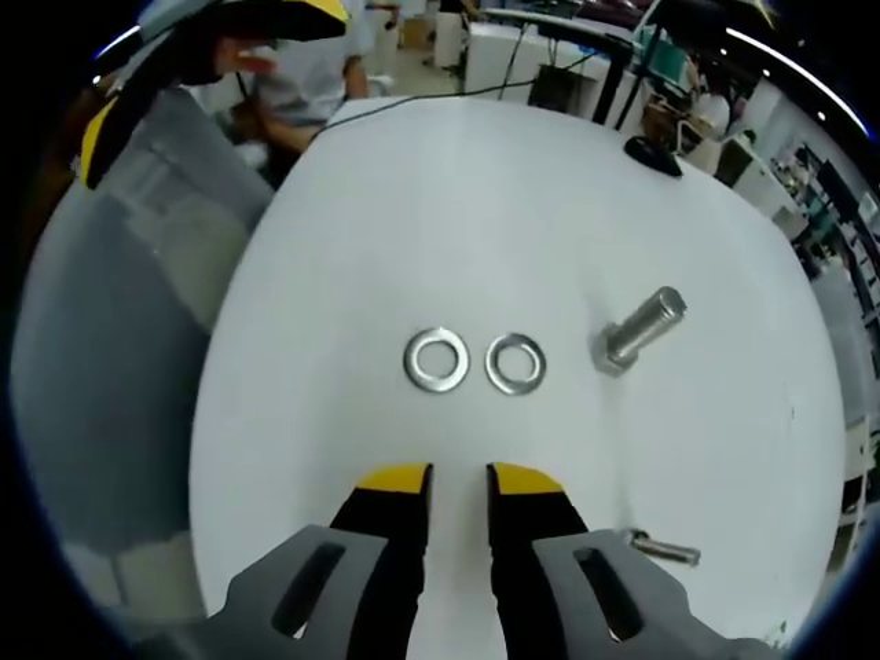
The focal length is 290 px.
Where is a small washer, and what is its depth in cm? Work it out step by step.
Location: (437, 336)
Opposite edges: (436, 327), (436, 392)
Size in pixels = 392 − 327 = 65 px
Actual size ≈ 3.7 cm
Depth = focal length × actual size ÷ size in pixels = 290 × 3.7 ÷ 65 = 16.5 cm
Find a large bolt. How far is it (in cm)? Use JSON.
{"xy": [615, 349], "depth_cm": 14.7}
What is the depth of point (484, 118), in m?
0.29
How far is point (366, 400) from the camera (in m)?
0.15
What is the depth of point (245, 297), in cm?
17.2
